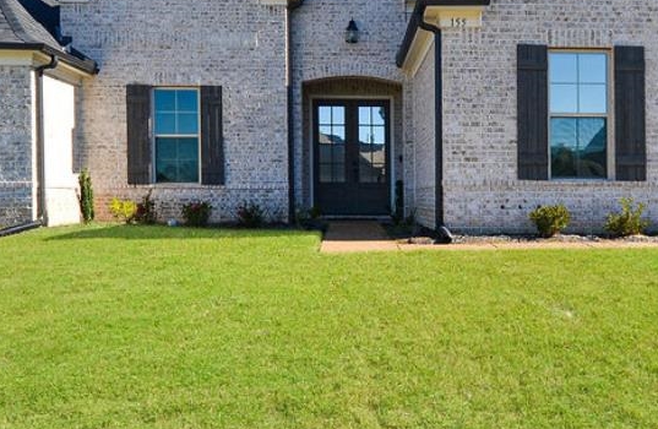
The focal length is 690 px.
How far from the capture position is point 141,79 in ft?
45.3

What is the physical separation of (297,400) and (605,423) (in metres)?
1.94

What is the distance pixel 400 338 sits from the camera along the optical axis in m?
5.45

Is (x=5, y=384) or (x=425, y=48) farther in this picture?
(x=425, y=48)

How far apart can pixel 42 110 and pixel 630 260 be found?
10011 mm

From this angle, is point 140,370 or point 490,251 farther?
point 490,251

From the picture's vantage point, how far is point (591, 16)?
402 inches

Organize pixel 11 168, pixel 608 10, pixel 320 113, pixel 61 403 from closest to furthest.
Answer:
1. pixel 61 403
2. pixel 608 10
3. pixel 11 168
4. pixel 320 113

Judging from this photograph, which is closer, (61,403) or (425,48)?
(61,403)

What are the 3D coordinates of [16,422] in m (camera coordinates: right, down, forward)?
(-1.88, 1.25, 4.38)

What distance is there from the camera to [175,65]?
13.7 metres

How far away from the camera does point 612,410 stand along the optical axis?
14.5ft

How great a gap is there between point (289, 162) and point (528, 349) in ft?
30.4

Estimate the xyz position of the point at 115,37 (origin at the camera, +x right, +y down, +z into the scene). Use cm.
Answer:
(-420, -354, 1382)

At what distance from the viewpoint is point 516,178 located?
10317 mm

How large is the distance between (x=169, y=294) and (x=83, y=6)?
9.29m

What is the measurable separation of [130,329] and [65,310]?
89 centimetres

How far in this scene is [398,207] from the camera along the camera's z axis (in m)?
14.7

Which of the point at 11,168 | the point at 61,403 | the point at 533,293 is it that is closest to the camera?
the point at 61,403

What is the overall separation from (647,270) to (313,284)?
3509 millimetres

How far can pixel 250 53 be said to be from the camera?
1365cm

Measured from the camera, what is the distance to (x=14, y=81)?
40.3 ft

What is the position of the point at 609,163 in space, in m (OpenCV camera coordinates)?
(4.33, -0.79, 10.41)
